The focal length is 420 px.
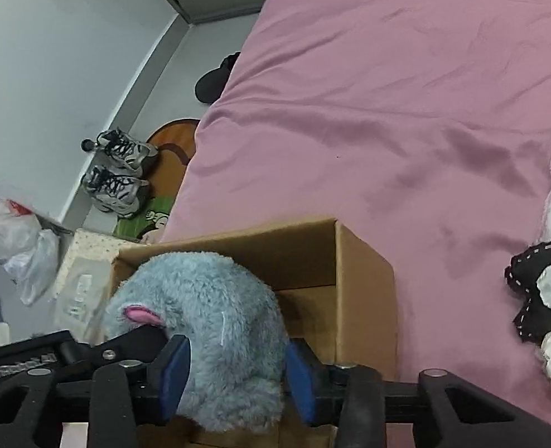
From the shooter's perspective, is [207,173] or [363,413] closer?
[363,413]

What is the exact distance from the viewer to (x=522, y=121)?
239mm

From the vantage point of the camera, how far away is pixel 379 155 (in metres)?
0.279

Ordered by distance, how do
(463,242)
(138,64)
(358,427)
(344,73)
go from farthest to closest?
1. (138,64)
2. (344,73)
3. (463,242)
4. (358,427)

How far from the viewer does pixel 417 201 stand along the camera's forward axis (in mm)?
257

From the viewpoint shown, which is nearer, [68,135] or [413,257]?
[413,257]

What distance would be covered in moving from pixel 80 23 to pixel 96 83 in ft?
0.671

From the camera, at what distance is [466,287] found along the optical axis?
222mm

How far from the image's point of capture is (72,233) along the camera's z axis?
1166mm

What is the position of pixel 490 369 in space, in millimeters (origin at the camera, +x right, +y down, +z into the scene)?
(119, 77, 196)

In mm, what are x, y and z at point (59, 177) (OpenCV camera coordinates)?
(-640, -146, 1124)

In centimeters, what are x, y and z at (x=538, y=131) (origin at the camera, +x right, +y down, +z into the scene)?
(17.2, -6.1, 22.7)

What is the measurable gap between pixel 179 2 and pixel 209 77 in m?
0.491

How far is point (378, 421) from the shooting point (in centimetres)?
7.0

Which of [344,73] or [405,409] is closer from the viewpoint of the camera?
[405,409]

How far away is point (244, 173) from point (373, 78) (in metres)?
0.131

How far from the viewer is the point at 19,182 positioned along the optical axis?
101.8 centimetres

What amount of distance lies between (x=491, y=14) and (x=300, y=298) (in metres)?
0.282

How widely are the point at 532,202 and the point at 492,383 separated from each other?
0.107 m

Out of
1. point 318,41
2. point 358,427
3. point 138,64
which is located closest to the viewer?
point 358,427

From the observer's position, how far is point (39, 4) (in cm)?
94.5

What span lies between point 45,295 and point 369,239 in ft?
3.769

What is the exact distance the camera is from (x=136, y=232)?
1036 mm
